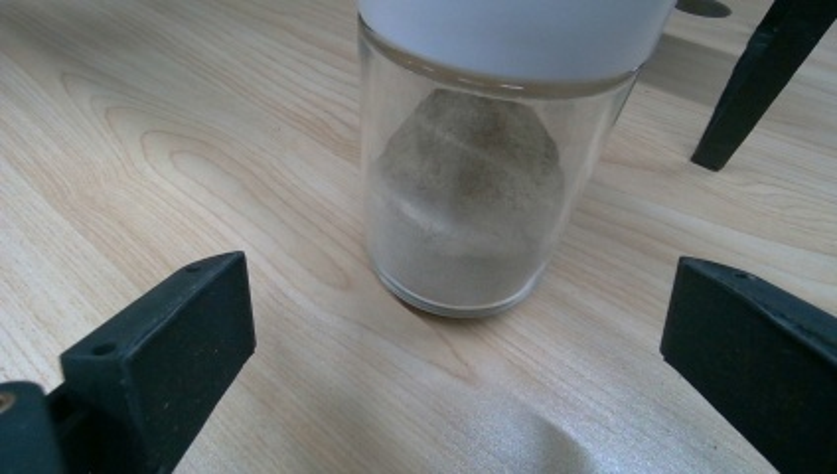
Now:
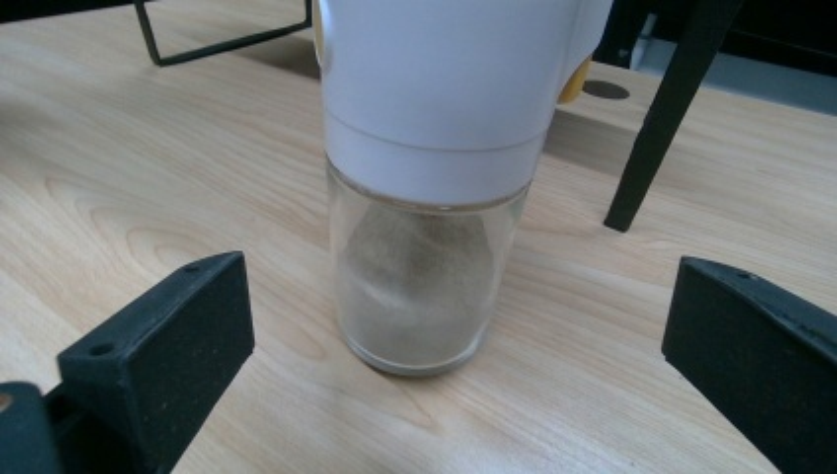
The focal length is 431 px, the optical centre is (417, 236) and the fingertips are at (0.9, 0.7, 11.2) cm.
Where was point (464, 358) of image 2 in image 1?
[515, 302]
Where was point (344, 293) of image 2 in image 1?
[375, 210]
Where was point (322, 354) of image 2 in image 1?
[347, 283]
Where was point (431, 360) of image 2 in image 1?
[474, 301]
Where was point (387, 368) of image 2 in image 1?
[422, 305]
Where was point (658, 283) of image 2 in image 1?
[755, 233]
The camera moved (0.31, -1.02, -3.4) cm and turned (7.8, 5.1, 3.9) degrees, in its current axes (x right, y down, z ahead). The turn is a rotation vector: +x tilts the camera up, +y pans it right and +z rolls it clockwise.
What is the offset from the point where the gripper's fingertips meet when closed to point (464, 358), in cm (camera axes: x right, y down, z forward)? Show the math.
Same point in image 1: (515, 302)
Lens distortion: small
Without the rotation = (515, 302) rotated by (-7.8, -5.1, -3.9) degrees = (484, 356)
Parallax in x = 484 − 464 = 20 px
Pixels from centre = 484 − 417 = 67 px
Depth = (focal length × move right − pixels from centre × move ahead) ÷ parallax = (431 × 0.31 − 67 × (-3.4)) ÷ 20 = (133.61 − (-227.8)) ÷ 20 = 361.41 ÷ 20 = 18.1 cm
Right of the camera = (x − centre x) × depth ÷ focal length = (464 − 417) × 18.1 ÷ 431 = 2.0 cm
Down from the camera = (y − centre y) × depth ÷ focal length = (358 − 236) × 18.1 ÷ 431 = 5.1 cm
Offset = (right, down, depth) − fingertips = (2.0, 5.1, 18.1) − (0.9, 0.7, 11.2) = (1.1, 4.4, 6.9) cm
Between the fingers? no
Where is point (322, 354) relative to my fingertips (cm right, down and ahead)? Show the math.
Same point in image 1: (347, 283)
Lens distortion: small
Without the rotation = (347, 283) rotated by (-7.8, -5.1, -3.9) degrees = (310, 351)
Parallax in x = 310 − 322 = -12 px
Pixels from centre = 310 − 417 = -107 px
Depth = (focal length × move right − pixels from centre × move ahead) ÷ parallax = (431 × 0.31 − (-107) × (-3.4)) ÷ (-12) = (133.61 − 363.8) ÷ (-12) = -230.19 ÷ (-12) = 19.2 cm
Right of the camera = (x − centre x) × depth ÷ focal length = (322 − 417) × 19.2 ÷ 431 = -4.2 cm
Down from the camera = (y − centre y) × depth ÷ focal length = (354 − 236) × 19.2 ÷ 431 = 5.3 cm
Offset = (right, down, depth) − fingertips = (-4.2, 5.3, 19.2) − (0.9, 0.7, 11.2) = (-5.1, 4.6, 8.0) cm
Between the fingers? no
